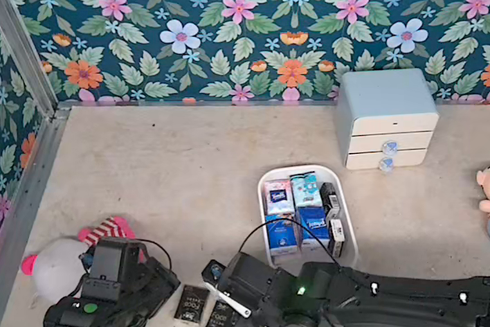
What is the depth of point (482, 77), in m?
1.215
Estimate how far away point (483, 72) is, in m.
1.201
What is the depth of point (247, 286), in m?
0.644
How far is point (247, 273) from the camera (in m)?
0.642
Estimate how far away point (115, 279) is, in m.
0.656
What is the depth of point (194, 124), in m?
1.194
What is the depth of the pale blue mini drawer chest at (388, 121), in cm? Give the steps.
Real size ≈ 21.0 cm
Opposite edges: (385, 71), (390, 171)
Size in pixels = sqrt((390 - 385)^2 + (171 - 71)^2) = 100 px
Focal length ≈ 510 px
Depth = focal length * real size / size in pixels = 510 * 21.0 / 100 = 107.1 cm
